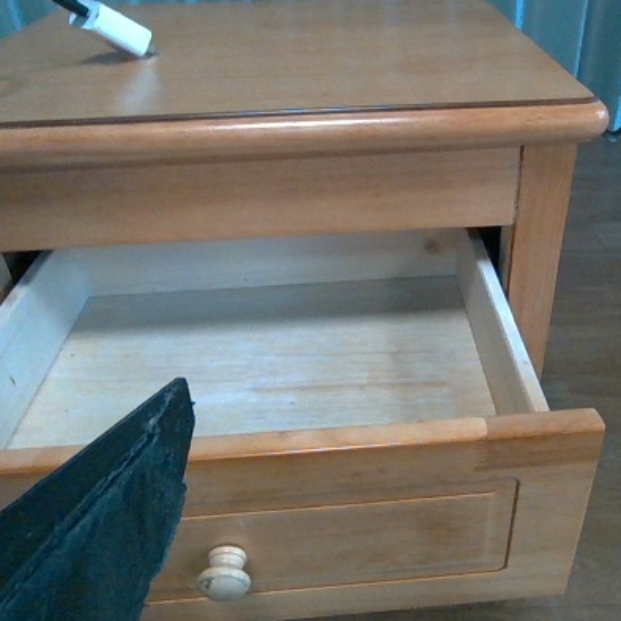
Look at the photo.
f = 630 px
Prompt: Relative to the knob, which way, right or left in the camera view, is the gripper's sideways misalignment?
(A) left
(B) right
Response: (B)

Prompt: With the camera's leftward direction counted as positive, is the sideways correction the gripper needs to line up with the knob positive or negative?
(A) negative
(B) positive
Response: (B)

